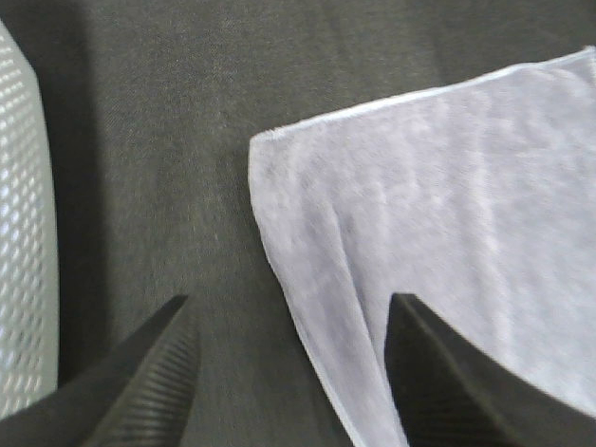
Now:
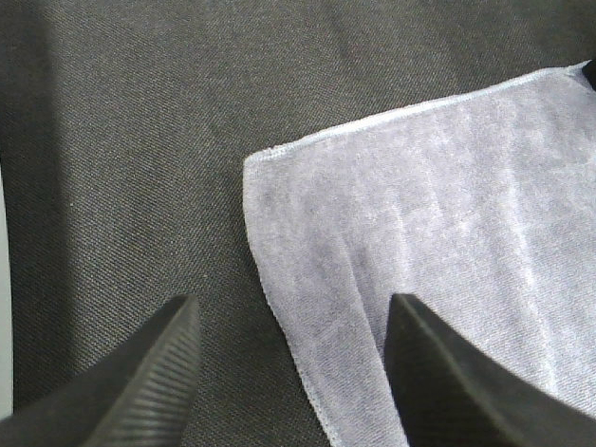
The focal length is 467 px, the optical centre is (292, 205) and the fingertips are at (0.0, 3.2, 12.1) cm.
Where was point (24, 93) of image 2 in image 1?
[66, 81]
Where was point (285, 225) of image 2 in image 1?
[283, 196]
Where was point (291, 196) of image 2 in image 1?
[289, 171]
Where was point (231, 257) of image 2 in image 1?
[238, 222]
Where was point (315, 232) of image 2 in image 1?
[309, 202]
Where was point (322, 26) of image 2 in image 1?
[321, 25]
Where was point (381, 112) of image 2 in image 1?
[369, 101]
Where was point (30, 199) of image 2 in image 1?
[72, 172]
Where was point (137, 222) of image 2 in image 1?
[160, 191]
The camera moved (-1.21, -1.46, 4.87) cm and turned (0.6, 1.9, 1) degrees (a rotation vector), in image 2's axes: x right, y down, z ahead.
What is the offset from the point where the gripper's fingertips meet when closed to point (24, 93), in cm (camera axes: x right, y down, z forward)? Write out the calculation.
In image 1: (66, 81)
Lens distortion: small
Corrected for the turn = (66, 81) rotated by (-0.6, -1.9, -1) degrees = (45, 88)
Parallax in x = 45 - 24 = 21 px
Pixels from centre = 45 - 292 = -247 px
Depth = (focal length * move right - pixels from centre * move ahead) / parallax = (467 * (-1.21) - (-247) * 4.87) / 21 = (-565.07 - (-1202.89)) / 21 = 637.82 / 21 = 30.4 cm
Right of the camera ≈ -17.2 cm
Down from the camera ≈ -7.1 cm
From the fingertips = (right, down, depth) - fingertips = (-17.2, -7.1, 30.4) - (0.0, 3.2, 12.1) = (-17.2, -10.3, 18.3) cm
Between the fingers? no
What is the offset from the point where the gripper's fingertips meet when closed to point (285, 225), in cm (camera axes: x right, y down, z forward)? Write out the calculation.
In image 1: (283, 196)
Lens distortion: small
Corrected for the turn = (283, 196) rotated by (-0.6, -1.9, -1) degrees = (267, 201)
Parallax in y = 201 - 225 = -24 px
Pixels from centre = 201 - 205 = -4 px
Depth = (focal length * move down - pixels from centre * move ahead) / parallax = (467 * (-1.46) - (-4) * 4.87) / (-24) = (-681.82 - (-19.48)) / (-24) = -662.34 / (-24) = 27.6 cm
Right of the camera = (x - centre x) * depth / focal length = (285 - 292) * 27.6 / 467 = -0.4 cm
Down from the camera = (y - centre y) * depth / focal length = (225 - 205) * 27.6 / 467 = 1.2 cm
From the fingertips = (right, down, depth) - fingertips = (-0.4, 1.2, 27.6) - (0.0, 3.2, 12.1) = (-0.4, -2.0, 15.5) cm
Between the fingers? no
